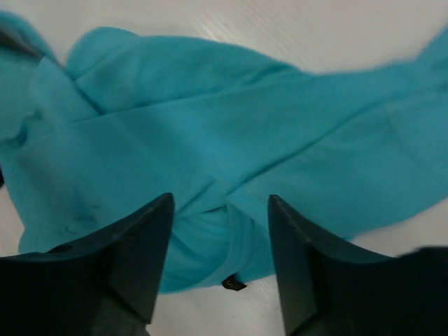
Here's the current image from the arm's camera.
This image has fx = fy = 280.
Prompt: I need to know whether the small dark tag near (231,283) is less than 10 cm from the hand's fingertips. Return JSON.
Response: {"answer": false}

